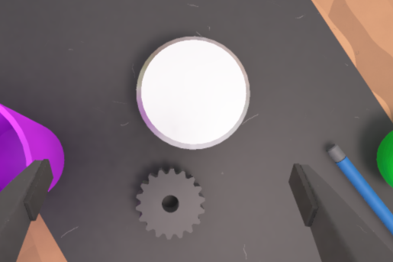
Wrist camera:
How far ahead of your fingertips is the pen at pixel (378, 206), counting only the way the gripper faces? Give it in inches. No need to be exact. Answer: 3in.
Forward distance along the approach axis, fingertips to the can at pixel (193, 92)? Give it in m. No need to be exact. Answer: 0.11m.
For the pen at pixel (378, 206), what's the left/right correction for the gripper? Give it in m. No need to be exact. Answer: 0.17m to the right.
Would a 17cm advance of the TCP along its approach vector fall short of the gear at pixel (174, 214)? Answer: Nope.
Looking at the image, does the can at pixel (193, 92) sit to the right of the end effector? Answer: Yep.
